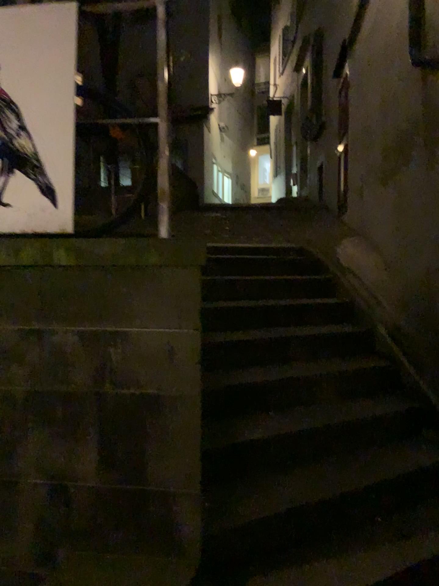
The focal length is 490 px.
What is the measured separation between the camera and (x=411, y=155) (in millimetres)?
3490

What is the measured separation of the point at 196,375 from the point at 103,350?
0.36 metres

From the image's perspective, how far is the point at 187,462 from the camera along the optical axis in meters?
1.78

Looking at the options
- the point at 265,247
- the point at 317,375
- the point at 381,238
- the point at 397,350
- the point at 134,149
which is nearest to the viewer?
the point at 134,149

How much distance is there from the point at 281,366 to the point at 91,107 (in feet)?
6.27

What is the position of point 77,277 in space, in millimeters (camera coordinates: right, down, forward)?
(-525, -36, 1814)

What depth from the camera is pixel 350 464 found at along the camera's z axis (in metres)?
2.48

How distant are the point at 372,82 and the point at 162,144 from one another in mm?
3398

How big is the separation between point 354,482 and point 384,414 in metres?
0.69

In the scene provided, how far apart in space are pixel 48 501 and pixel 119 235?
106cm

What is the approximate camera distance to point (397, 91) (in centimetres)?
365

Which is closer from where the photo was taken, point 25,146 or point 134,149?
point 25,146

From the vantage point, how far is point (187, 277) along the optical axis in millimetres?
1757

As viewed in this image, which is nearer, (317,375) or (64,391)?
(64,391)

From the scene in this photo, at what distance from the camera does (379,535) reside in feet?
7.07

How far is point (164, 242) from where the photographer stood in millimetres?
1763

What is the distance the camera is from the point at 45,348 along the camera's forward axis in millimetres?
1845

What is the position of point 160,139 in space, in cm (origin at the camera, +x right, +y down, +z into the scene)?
(-23, -57, 188)

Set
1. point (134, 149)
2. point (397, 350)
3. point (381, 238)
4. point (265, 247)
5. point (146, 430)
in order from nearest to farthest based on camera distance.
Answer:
point (146, 430) < point (134, 149) < point (397, 350) < point (381, 238) < point (265, 247)

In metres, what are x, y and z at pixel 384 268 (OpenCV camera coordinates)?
(1.37, -0.15, 4.02)

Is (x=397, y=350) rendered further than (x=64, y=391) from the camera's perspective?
Yes

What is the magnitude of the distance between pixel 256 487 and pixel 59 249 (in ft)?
4.46

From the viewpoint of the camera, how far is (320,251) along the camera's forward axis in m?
4.84
